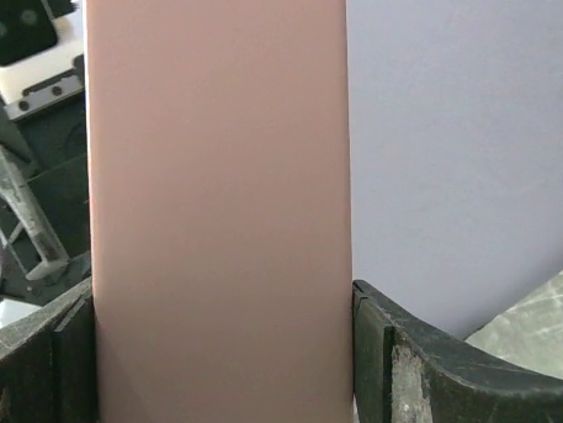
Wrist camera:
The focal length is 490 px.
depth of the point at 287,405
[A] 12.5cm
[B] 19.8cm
A

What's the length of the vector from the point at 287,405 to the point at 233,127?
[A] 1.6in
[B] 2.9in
B

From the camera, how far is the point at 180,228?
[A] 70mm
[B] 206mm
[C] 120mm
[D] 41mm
C

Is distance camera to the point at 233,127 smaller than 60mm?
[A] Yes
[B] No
B

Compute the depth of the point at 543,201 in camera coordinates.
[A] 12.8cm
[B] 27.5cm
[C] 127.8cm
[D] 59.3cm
D

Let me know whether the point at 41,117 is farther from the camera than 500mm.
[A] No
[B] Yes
A

